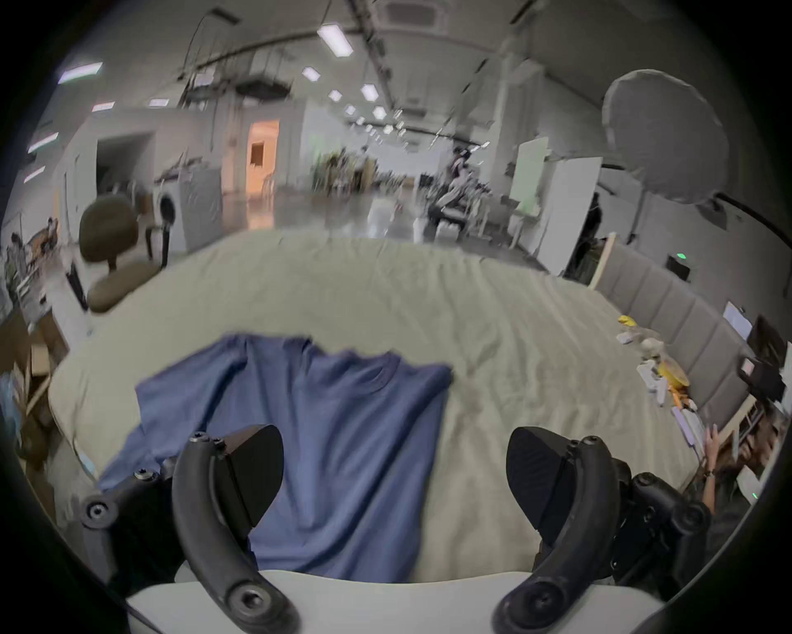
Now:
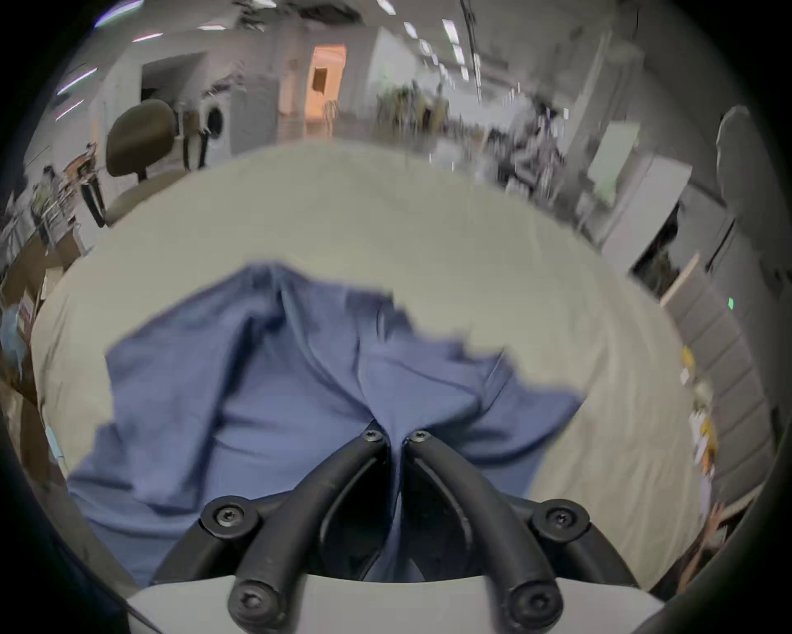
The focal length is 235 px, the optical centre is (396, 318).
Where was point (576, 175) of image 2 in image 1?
[499, 199]
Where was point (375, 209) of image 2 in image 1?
[304, 287]
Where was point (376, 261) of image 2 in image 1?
[304, 322]
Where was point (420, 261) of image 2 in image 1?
[333, 316]
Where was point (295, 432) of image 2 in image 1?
[264, 411]
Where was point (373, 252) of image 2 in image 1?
[303, 317]
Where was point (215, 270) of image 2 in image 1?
[207, 341]
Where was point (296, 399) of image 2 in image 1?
[264, 397]
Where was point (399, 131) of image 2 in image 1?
[334, 197]
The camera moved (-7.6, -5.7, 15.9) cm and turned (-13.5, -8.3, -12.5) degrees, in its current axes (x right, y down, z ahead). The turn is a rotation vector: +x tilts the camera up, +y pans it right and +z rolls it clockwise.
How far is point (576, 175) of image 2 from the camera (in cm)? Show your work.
Match in image 1: (499, 199)
Lens distortion: too large to triangulate
Depth by eye: about 245.0 cm
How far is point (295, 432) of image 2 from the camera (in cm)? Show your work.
Match in image 1: (264, 411)
Lens distortion: too large to triangulate
Depth by eye: about 13.6 cm
